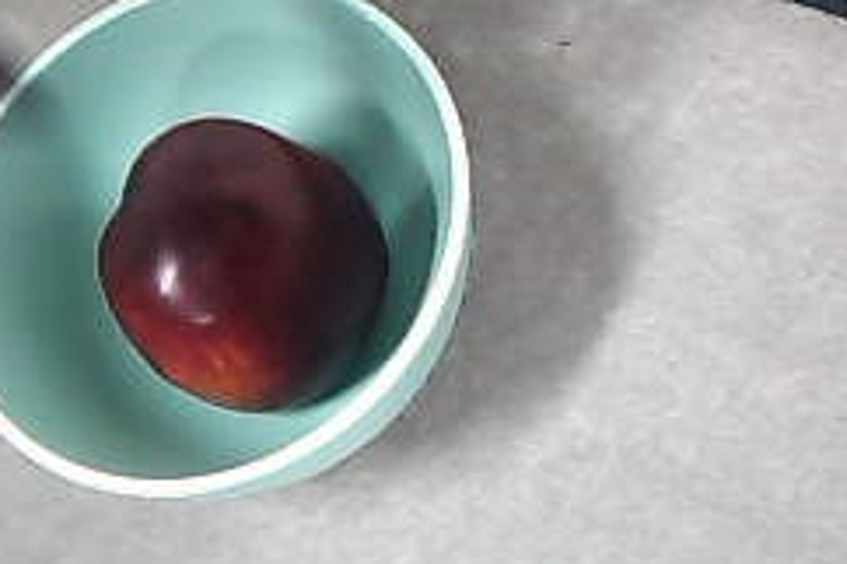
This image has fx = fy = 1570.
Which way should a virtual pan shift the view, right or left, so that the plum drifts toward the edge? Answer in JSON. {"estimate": "right"}
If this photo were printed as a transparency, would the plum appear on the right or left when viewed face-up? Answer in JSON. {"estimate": "left"}
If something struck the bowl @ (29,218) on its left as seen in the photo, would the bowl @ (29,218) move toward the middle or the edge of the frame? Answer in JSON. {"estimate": "the middle"}
